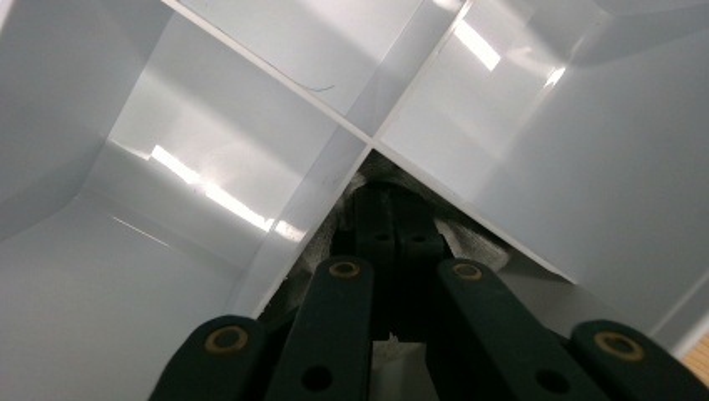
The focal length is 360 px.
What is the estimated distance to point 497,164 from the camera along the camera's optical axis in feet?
0.43

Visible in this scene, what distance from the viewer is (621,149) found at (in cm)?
9.5

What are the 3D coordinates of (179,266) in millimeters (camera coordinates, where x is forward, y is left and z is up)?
(123, 59, -23)

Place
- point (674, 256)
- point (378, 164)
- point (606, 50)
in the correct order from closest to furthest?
point (674, 256) < point (378, 164) < point (606, 50)

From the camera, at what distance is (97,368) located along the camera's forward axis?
83mm

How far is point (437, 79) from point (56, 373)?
12.7 cm

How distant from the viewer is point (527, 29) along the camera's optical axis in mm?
119

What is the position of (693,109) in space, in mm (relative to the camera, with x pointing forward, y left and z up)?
(84, -78, 21)

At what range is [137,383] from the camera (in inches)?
3.36

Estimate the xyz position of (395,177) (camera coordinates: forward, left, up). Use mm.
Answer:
(97, -11, 6)

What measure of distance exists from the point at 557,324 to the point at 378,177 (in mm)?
55

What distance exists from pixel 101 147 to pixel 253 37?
60 mm

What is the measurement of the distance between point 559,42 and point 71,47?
0.452ft

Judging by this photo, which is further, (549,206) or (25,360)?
(549,206)

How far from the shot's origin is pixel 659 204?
7.8 cm

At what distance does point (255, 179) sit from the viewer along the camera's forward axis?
0.12 metres

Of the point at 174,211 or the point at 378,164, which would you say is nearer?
the point at 378,164

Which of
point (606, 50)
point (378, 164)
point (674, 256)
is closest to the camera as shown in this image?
point (674, 256)

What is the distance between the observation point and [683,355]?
0.06 m

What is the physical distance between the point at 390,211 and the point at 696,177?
0.06 meters

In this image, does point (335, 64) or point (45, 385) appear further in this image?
point (335, 64)

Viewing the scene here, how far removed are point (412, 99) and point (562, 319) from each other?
0.08 m

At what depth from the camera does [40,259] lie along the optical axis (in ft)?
0.32
